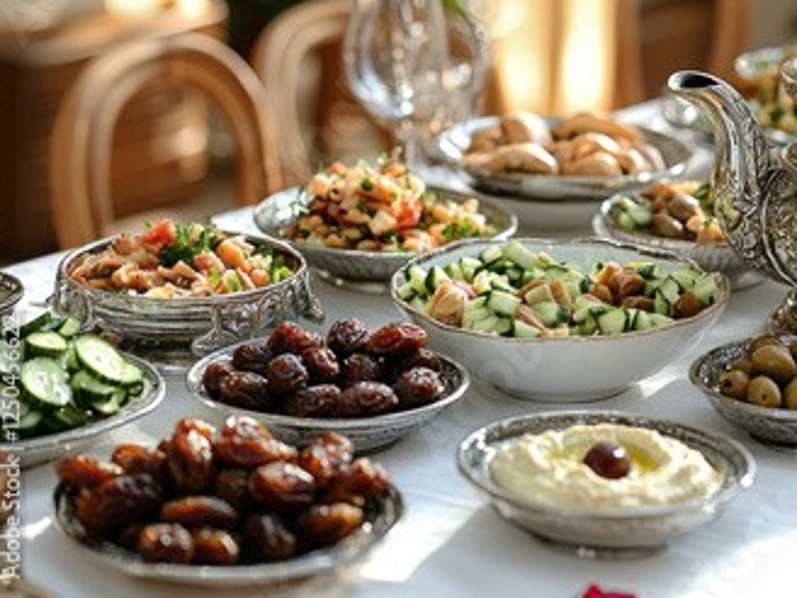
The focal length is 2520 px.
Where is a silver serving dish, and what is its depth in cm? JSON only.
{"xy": [236, 572], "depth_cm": 121.2}
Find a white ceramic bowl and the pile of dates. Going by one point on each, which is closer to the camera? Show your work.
White ceramic bowl: pixel (564, 353), depth ≈ 145.1 cm
Pile of dates: pixel (224, 494), depth ≈ 125.3 cm
Comparison: 125.3 < 145.1
Closer to the camera: pile of dates
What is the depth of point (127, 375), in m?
1.400
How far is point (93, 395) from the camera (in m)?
1.375
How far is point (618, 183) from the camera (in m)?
1.822
